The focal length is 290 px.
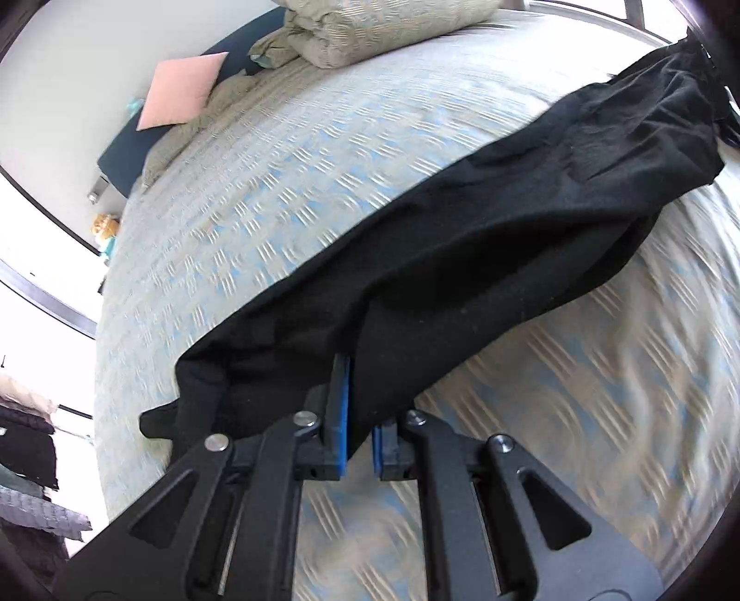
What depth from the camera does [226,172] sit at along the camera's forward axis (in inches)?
18.74

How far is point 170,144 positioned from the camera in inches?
35.48

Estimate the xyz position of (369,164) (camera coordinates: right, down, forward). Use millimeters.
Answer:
(13, -142, 288)

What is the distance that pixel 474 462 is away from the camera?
0.205ft

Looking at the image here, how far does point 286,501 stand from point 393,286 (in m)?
0.099

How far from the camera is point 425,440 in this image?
67 mm

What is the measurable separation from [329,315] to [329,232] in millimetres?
133

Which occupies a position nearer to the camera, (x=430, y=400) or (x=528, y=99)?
(x=430, y=400)

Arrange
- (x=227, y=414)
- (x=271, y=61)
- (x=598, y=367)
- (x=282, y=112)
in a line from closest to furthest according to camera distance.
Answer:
(x=598, y=367) → (x=227, y=414) → (x=282, y=112) → (x=271, y=61)

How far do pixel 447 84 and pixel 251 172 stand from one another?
33.9cm

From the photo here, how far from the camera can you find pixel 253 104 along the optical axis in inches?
27.95

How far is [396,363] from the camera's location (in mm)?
113

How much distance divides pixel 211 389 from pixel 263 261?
0.145 meters

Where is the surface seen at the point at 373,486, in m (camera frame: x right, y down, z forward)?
(0.010, 0.116, 0.145)

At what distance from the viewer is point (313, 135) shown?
1.257 ft

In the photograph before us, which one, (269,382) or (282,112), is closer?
(269,382)

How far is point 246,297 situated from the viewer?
268 mm

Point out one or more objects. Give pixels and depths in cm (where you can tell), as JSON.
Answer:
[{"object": "pink cushion", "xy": [181, 90], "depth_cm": 87.1}, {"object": "dark headboard", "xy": [124, 156]}, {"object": "patterned pillow", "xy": [370, 33]}, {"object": "black pants", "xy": [462, 277], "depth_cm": 11.4}, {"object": "patterned bedspread", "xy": [277, 194], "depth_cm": 33.7}]
